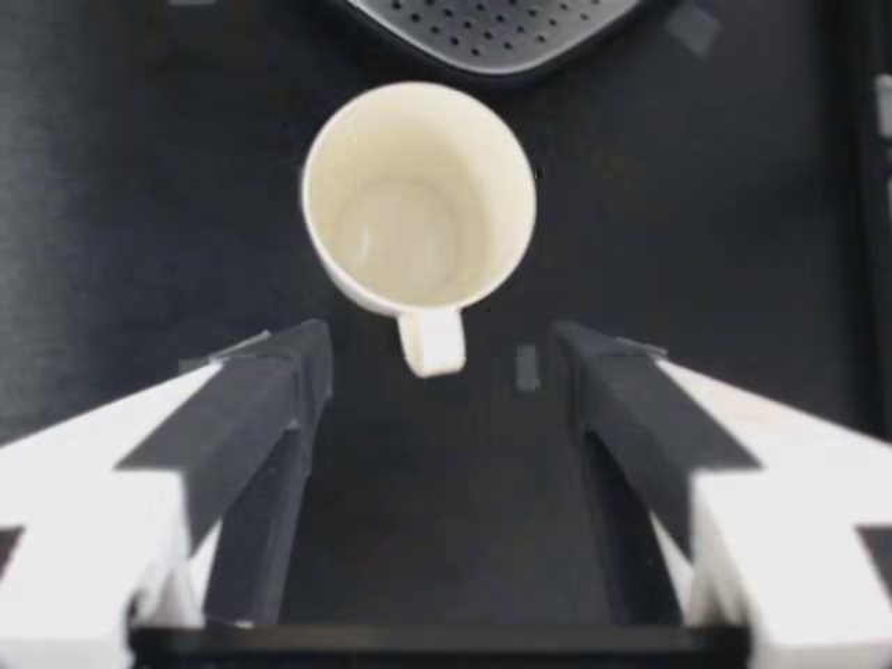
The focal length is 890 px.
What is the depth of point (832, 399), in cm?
41.0
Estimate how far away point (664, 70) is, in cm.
41.0
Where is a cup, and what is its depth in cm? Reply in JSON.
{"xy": [420, 187], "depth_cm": 38.5}
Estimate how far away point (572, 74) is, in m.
0.403
